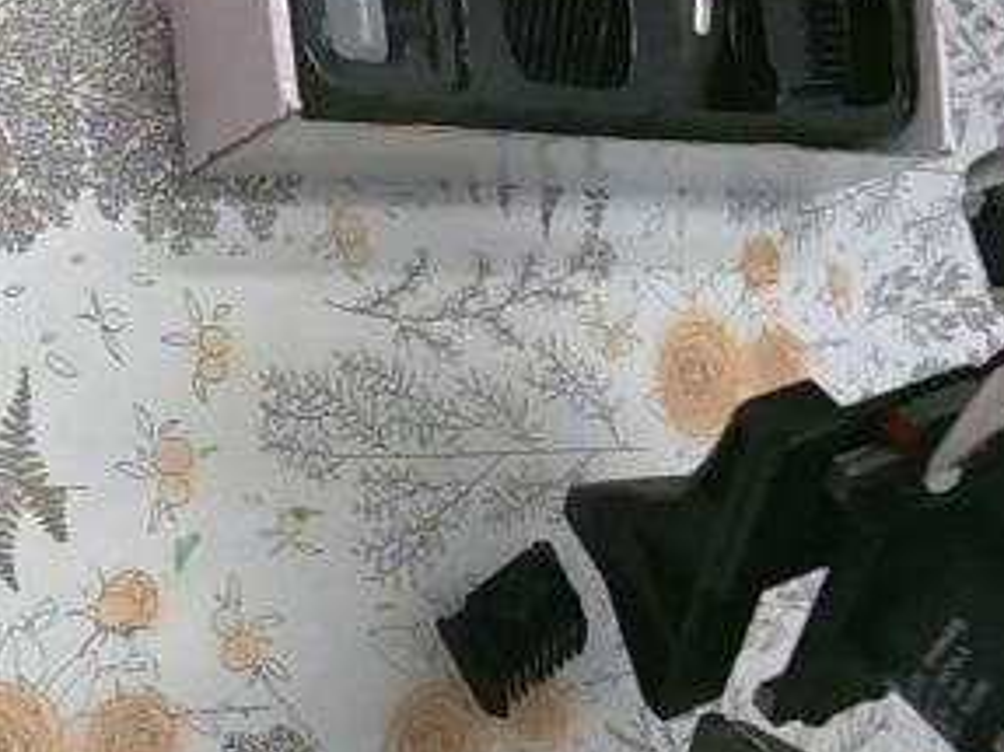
- How wide must the gripper open to fit around the small brush seen at (x=519, y=627), in millimetres? Answer in JSON.
- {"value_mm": 48}
- Judging from the image, how far is the small brush seen at (x=519, y=627) from the box seen at (x=543, y=68), in millimetres? Answer in JSON.
- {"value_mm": 171}
